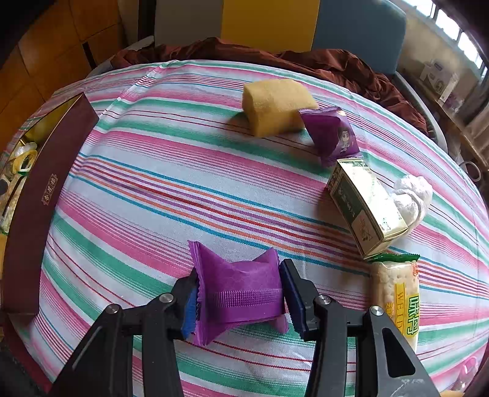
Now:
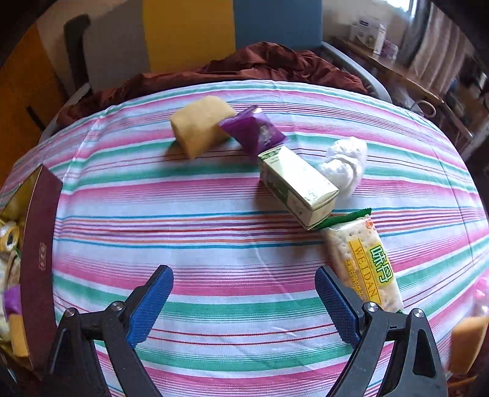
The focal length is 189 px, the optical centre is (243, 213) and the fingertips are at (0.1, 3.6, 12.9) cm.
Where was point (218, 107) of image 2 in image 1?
[300, 94]
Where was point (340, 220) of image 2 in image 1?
[391, 259]
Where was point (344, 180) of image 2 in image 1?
[409, 219]
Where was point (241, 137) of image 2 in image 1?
[317, 134]
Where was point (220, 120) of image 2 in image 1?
[301, 108]
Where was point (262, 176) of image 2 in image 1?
[331, 184]
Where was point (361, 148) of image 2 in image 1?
[429, 191]
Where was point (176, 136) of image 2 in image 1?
[245, 108]
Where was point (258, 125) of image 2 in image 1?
[341, 128]
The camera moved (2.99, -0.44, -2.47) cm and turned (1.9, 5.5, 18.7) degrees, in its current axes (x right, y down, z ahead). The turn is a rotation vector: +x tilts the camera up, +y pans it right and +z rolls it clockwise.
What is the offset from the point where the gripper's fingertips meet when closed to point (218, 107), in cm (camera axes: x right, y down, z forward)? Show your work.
In image 1: (300, 94)
Lens distortion: too large to triangulate
Depth ≈ 18.5 cm
Right of the camera ≈ -2.8 cm
Down from the camera ≈ -11.9 cm
Offset = (right, down, depth) - fingertips = (-2.8, -11.9, 18.5) - (0.1, 3.6, 12.9) = (-2.9, -15.5, 5.6) cm
Between the fingers? no
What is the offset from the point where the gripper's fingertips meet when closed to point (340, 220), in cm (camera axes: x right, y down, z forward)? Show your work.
In image 1: (391, 259)
Lens distortion: too large to triangulate
Depth ≈ 14.5 cm
Right of the camera ≈ 8.3 cm
Down from the camera ≈ 0.6 cm
Offset = (right, down, depth) - fingertips = (8.3, 0.6, 14.5) - (0.1, 3.6, 12.9) = (8.2, -3.0, 1.6) cm
Between the fingers? no
